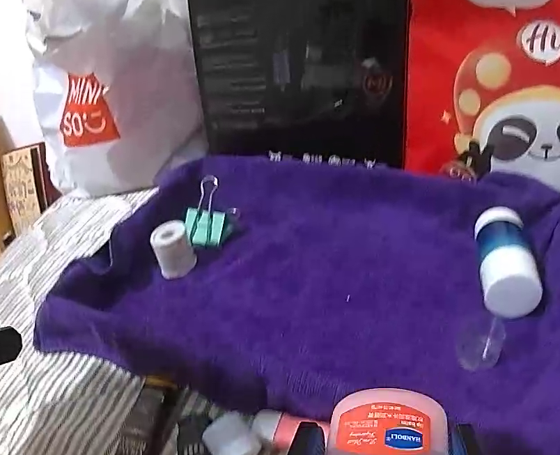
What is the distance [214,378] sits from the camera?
0.208 metres

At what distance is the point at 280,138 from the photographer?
419 millimetres

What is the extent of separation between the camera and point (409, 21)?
0.297m

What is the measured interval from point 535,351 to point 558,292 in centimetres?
3.8

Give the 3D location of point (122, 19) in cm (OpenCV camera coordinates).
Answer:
(-16.2, -20.7, 36.5)

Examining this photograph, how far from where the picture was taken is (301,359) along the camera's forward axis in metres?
0.233

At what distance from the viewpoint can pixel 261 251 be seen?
32.6 centimetres

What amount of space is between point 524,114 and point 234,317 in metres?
0.257

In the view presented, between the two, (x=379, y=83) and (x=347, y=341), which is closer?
(x=347, y=341)

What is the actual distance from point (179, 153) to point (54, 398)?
0.960 ft

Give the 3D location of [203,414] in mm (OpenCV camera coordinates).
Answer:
(-43, 94, 207)

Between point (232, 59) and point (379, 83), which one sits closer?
point (379, 83)

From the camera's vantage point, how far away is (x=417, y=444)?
3.64 inches

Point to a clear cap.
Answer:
(479, 345)

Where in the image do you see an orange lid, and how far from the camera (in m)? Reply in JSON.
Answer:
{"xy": [389, 446], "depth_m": 0.093}

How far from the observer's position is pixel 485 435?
144mm

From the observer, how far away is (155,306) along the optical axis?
0.297 m

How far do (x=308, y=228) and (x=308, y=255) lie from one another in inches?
1.39

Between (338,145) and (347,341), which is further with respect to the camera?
(338,145)
